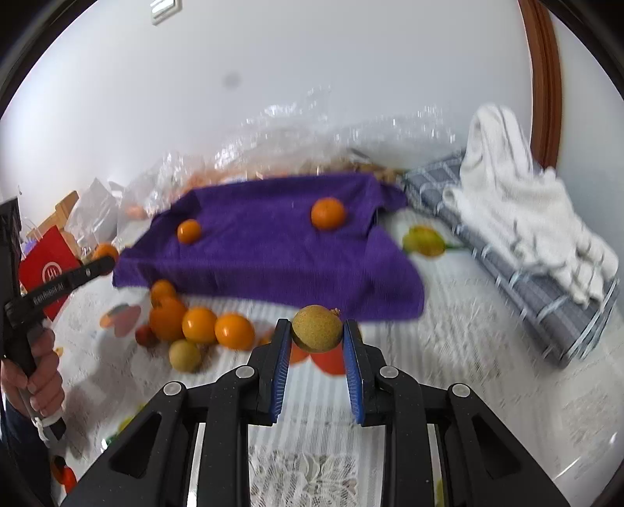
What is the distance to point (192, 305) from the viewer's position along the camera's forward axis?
0.225 metres

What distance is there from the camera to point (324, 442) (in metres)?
0.122

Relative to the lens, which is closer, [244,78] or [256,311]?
[256,311]

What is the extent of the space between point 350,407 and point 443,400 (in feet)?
0.298

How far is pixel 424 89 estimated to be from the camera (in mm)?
326

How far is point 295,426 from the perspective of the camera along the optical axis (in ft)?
0.434

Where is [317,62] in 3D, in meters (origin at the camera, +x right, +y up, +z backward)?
(0.001, 0.371, -0.321)

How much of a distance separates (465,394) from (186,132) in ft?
2.024

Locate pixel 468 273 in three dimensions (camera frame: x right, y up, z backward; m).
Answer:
(0.153, -0.008, -0.209)

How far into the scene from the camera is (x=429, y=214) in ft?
0.972

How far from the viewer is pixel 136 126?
415mm

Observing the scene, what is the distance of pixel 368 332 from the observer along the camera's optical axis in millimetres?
181

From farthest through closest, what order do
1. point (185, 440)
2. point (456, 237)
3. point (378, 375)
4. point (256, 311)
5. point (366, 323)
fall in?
point (456, 237), point (256, 311), point (366, 323), point (378, 375), point (185, 440)

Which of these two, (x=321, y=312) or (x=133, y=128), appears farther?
(x=133, y=128)

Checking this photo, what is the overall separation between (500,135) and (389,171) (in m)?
0.200

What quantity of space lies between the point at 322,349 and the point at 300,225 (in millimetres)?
207

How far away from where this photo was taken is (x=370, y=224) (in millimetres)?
250
